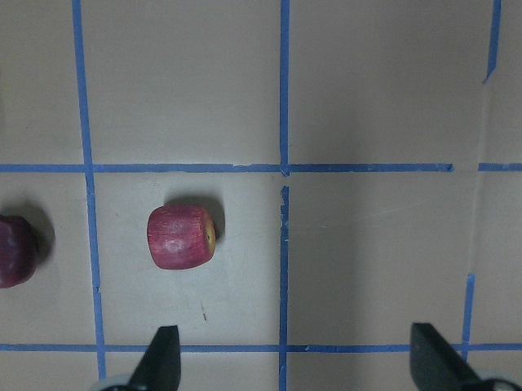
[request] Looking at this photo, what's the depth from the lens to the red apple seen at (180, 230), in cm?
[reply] 40.9 centimeters.
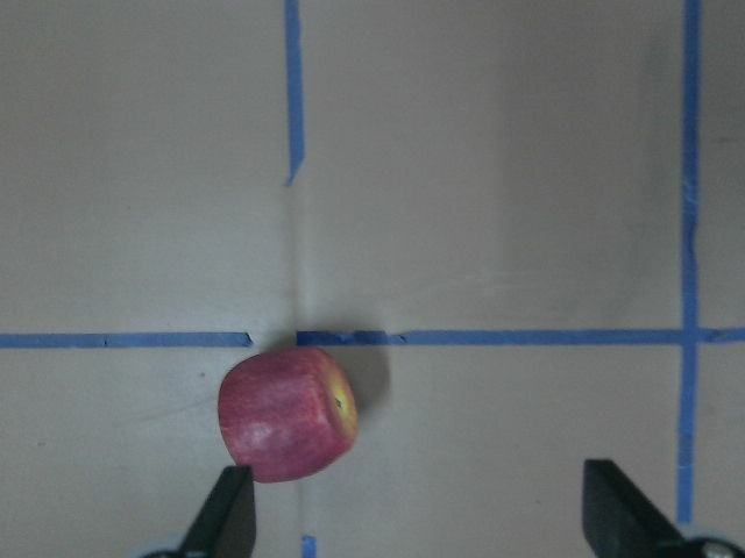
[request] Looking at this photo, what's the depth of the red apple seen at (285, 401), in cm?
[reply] 30.3 centimeters.
